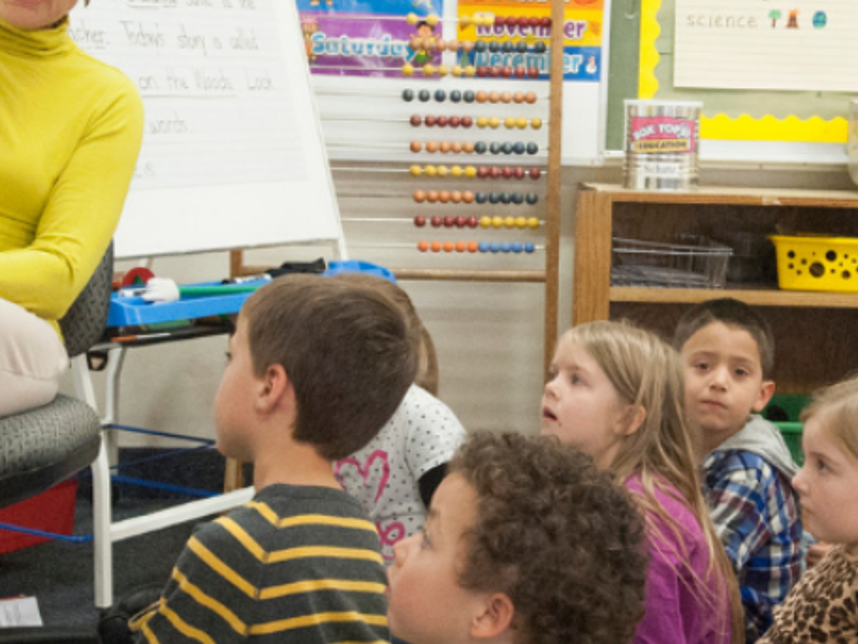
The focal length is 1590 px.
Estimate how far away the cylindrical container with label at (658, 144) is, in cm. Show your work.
Edge pixels: (660, 99), (660, 190)
Physical size: about 18.3 cm
Size in the image = 190 - 99 = 91 px
Depth = focal length * physical size / size in the image = 1590 * 18.3 / 91 = 319.7 cm
